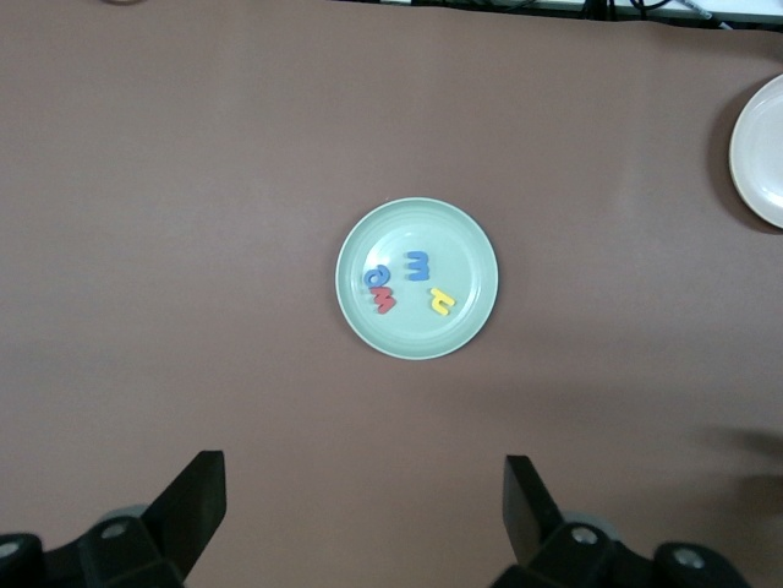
In reality, the green plate @ (414, 321) is 20.0 centimeters wide.
Relative to the camera, the green plate @ (414, 321) sits at a depth of 60.9 centimeters.
